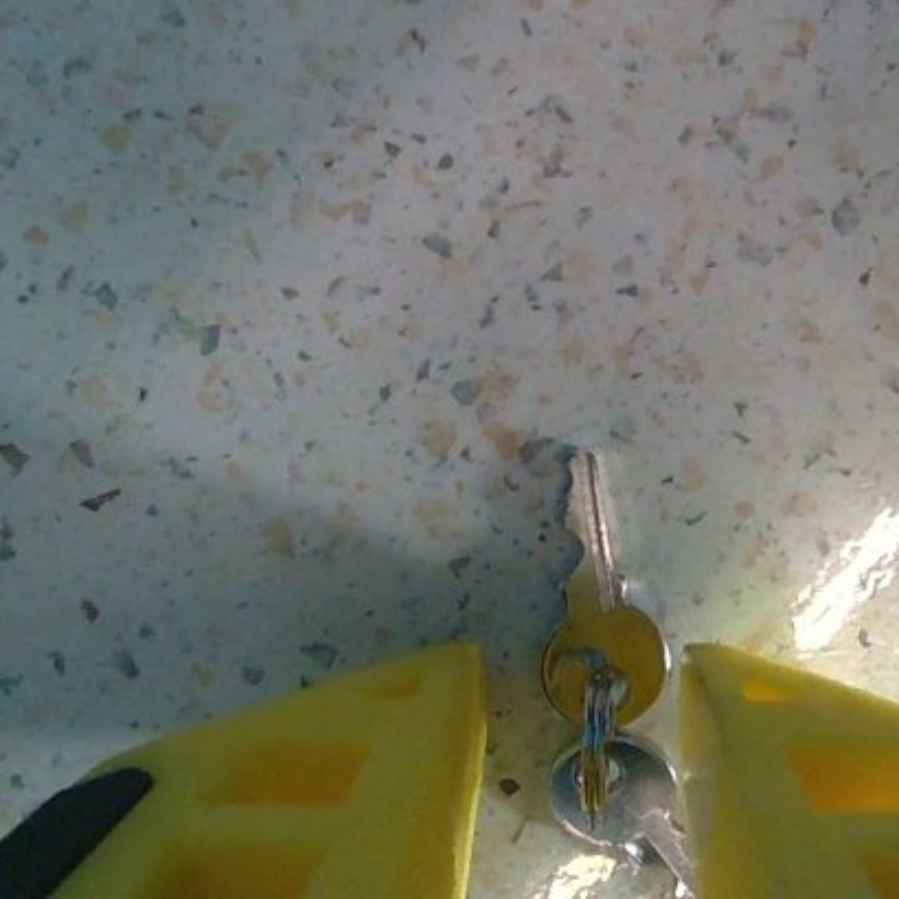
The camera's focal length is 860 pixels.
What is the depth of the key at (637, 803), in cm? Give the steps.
Actual size ≈ 1.2 cm
Endpoints: (613, 848), (664, 758)
Size in the image = √((664 − 613)² + (848 − 758)²) = 103 px
Depth = focal length × actual size / size in the image = 860 × 1.2 / 103 = 10.0 cm
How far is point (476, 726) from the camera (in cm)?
9.0
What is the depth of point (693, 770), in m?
0.086
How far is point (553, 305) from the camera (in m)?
0.093
